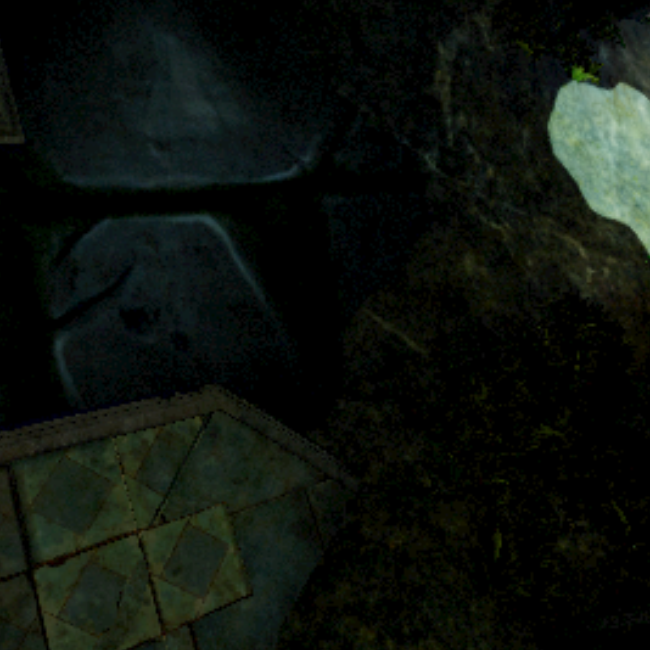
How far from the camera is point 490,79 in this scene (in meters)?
11.7

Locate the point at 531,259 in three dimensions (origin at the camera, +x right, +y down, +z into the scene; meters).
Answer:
(3.04, -1.00, 10.96)

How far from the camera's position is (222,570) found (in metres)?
6.90

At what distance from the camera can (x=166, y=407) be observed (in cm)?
721

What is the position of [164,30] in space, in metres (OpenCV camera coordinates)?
(-1.84, -3.52, 9.17)

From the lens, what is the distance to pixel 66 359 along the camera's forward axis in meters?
7.21

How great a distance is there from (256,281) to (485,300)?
326 cm

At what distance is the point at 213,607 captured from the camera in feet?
22.2

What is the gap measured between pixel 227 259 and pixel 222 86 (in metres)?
2.33

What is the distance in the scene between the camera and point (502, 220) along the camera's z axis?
1111 cm

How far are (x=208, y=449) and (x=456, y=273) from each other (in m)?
4.38

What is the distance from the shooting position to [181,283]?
318 inches

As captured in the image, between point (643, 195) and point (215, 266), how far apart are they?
338 inches

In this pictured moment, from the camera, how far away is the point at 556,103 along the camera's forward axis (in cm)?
1280

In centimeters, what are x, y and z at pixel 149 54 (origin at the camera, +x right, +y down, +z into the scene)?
(-194, -312, 890)

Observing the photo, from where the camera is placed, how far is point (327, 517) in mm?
7612
